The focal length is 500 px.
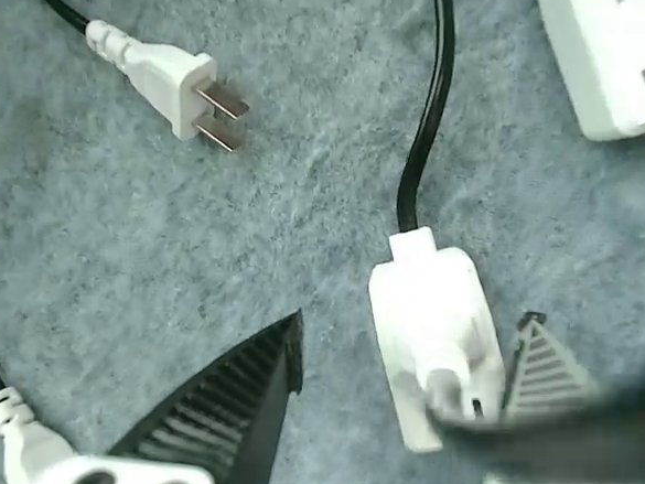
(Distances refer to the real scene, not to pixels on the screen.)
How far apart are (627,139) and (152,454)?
132 mm

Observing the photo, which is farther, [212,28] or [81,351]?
[81,351]

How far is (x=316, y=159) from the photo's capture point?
0.472 ft

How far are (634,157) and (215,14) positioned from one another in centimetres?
12.0

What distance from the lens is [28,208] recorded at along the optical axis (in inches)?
6.39

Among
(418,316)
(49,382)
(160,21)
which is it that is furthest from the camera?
(49,382)

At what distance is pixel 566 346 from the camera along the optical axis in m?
0.139

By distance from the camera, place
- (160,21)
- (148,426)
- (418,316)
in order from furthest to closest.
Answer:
(160,21) > (418,316) > (148,426)

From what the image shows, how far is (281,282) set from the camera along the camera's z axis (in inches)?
5.92

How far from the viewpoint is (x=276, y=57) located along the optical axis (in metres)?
0.142

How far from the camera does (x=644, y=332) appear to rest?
135mm

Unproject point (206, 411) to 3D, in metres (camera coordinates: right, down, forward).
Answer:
(-0.021, 0.031, 0.092)

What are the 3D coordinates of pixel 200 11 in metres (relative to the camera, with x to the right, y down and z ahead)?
(-0.035, -0.066, 0.144)

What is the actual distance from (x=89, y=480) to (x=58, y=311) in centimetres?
10.8

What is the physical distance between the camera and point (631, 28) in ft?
0.355

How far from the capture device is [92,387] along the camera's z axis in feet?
0.549

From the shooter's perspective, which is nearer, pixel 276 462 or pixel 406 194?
pixel 406 194

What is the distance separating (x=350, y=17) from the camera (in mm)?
137

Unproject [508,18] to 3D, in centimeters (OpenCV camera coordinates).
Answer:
(4.8, -5.8, 13.1)

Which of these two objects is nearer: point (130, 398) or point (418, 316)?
point (418, 316)

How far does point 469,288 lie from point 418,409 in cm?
3.5

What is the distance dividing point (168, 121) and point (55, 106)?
0.038m

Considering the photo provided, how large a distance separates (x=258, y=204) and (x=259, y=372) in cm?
5.8
